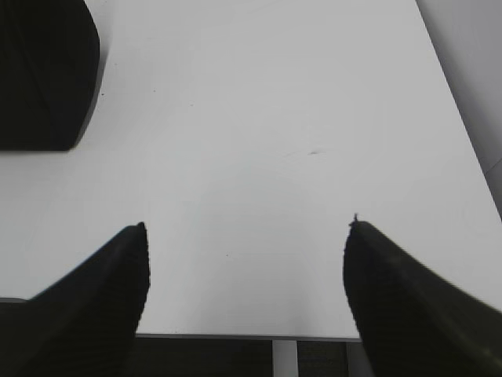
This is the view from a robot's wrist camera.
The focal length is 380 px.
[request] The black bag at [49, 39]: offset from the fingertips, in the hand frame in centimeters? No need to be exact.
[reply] left by 17 cm / up by 4 cm / forward by 26 cm
